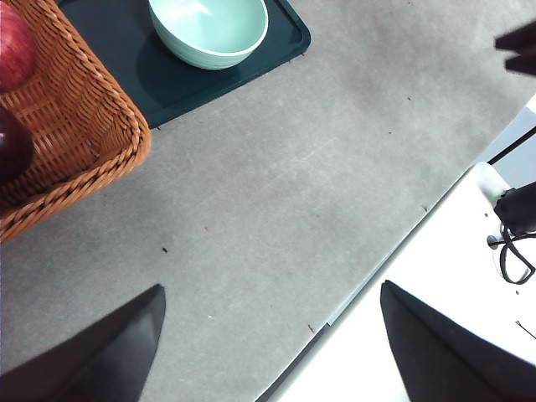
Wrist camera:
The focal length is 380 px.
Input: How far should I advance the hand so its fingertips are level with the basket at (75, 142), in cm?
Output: 22.6 cm
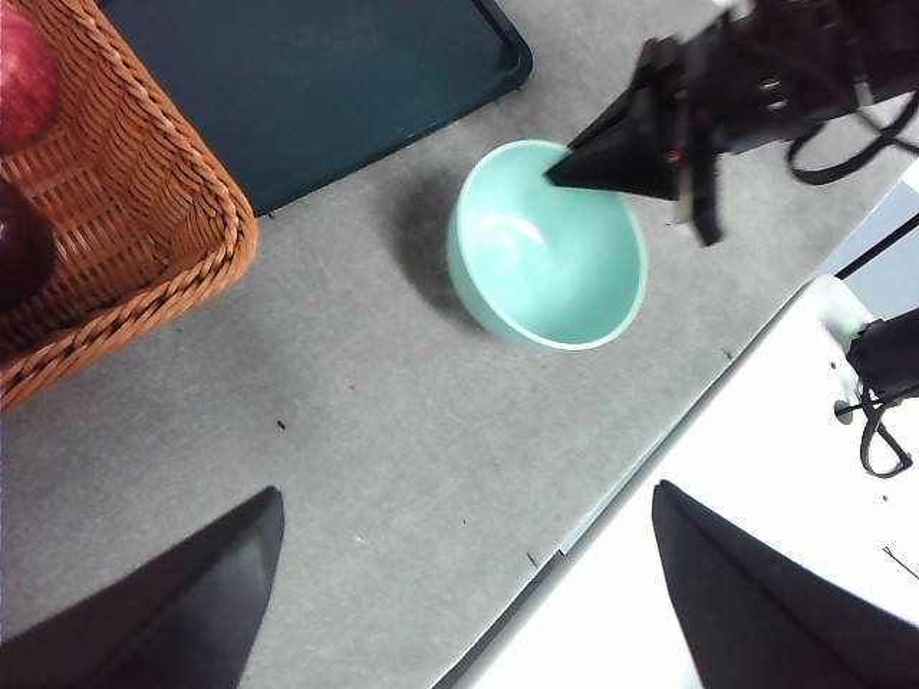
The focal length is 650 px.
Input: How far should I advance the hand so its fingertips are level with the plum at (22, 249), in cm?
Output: 16.0 cm
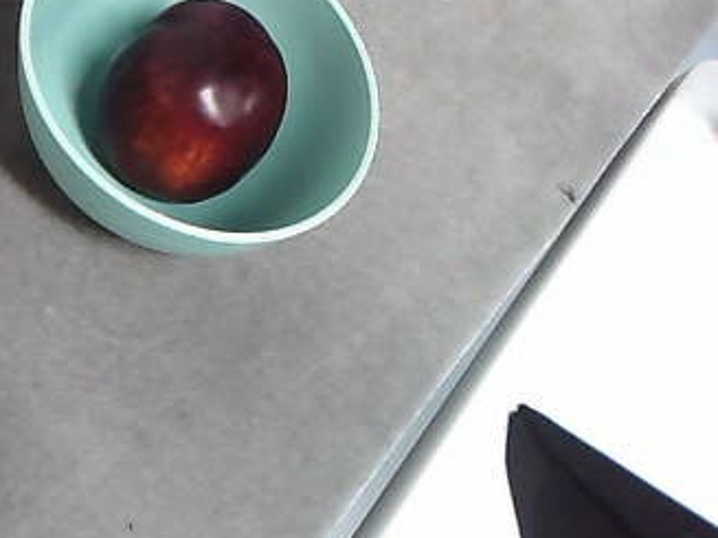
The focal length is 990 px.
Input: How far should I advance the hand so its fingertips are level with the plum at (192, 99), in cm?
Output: 19.4 cm
